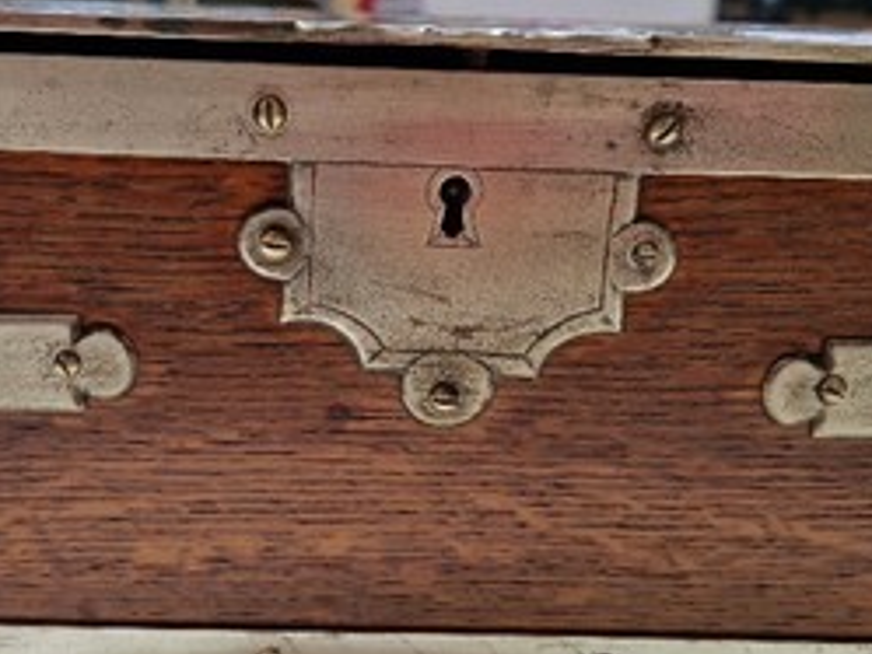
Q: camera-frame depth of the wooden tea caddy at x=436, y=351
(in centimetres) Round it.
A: Approximately 30cm.
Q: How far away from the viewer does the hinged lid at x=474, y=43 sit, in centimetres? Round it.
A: Estimated at 27cm.
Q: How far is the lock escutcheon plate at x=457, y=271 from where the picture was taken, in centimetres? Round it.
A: 29cm or so.
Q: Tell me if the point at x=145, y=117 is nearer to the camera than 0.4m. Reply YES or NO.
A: YES
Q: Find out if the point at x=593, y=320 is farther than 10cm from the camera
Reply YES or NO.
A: YES
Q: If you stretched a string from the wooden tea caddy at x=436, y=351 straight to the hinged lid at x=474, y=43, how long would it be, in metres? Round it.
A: I'd say 0.05m.
